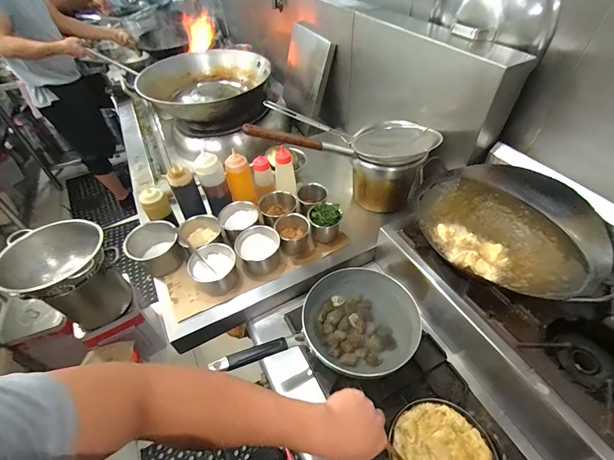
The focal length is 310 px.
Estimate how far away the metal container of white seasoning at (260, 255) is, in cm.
84.7
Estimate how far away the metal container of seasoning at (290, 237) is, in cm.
90.1
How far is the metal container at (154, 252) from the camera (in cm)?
86.6
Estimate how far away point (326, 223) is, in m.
0.880
